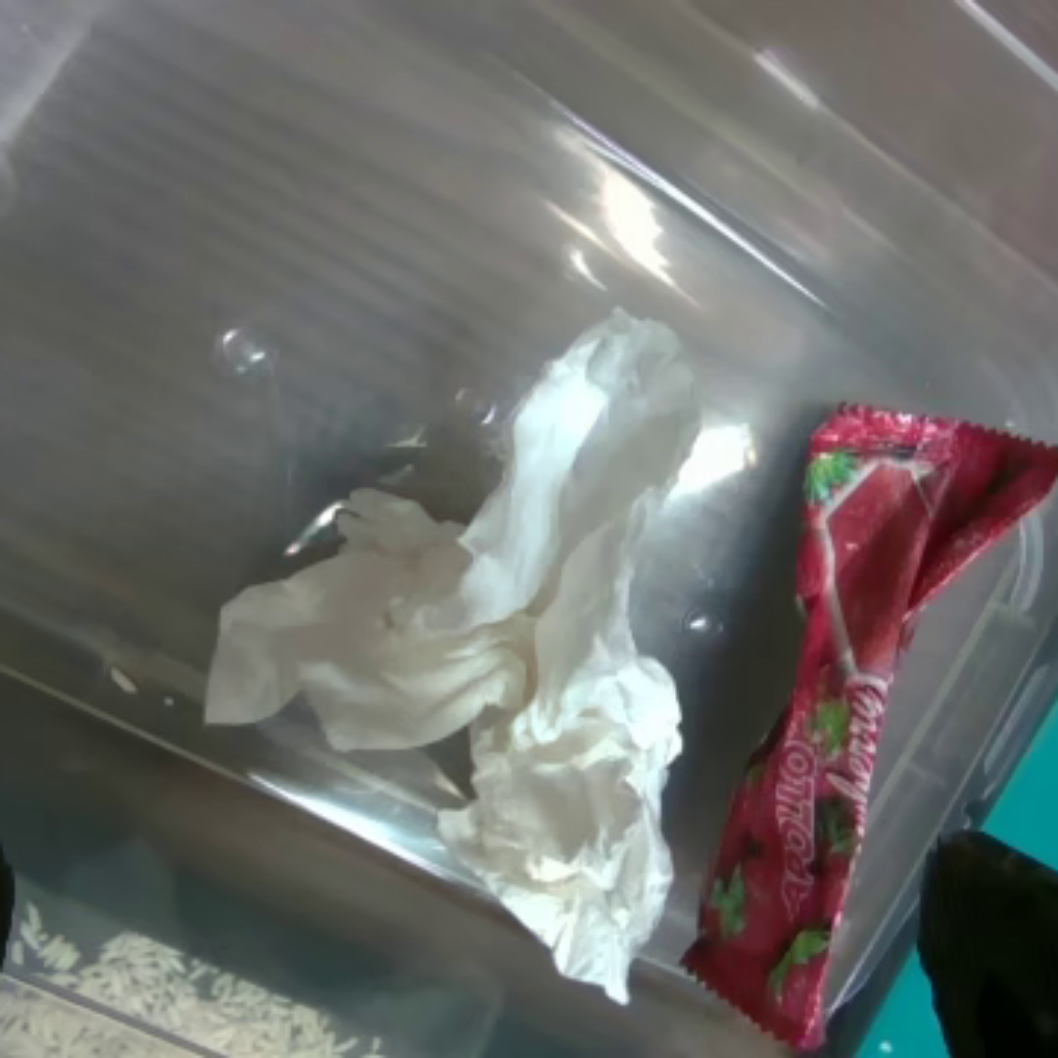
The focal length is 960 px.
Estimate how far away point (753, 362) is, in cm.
23.0
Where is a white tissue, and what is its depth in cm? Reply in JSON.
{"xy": [451, 630], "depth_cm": 16.7}
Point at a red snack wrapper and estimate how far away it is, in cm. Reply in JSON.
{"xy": [921, 483], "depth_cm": 21.6}
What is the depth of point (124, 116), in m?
0.197
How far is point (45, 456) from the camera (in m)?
0.202
